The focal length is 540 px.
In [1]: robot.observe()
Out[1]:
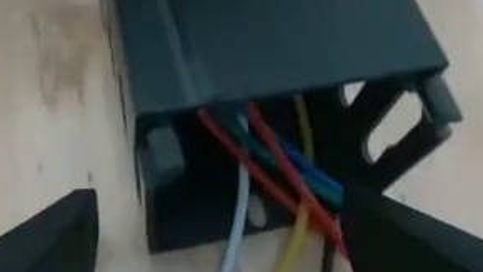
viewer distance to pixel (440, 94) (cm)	9.3
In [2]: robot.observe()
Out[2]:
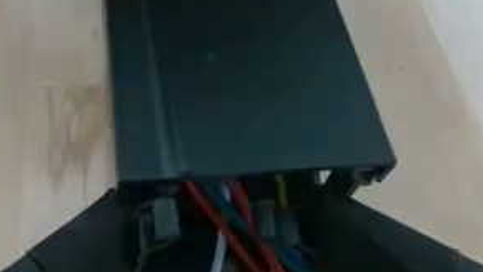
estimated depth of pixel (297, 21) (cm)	11.8
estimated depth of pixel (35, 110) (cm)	13.5
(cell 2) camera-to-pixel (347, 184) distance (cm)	10.6
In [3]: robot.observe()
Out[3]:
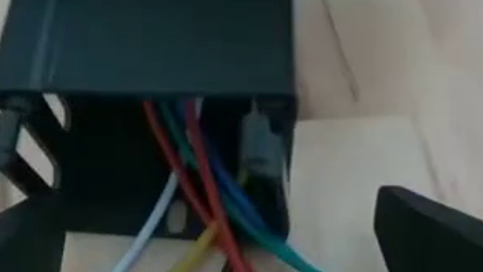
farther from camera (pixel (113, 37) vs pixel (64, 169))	pixel (64, 169)
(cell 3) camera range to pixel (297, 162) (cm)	11.9
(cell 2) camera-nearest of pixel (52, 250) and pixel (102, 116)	pixel (52, 250)
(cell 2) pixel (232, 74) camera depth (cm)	10.8
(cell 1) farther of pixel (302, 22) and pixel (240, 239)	pixel (240, 239)
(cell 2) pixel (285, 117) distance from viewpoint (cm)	10.4
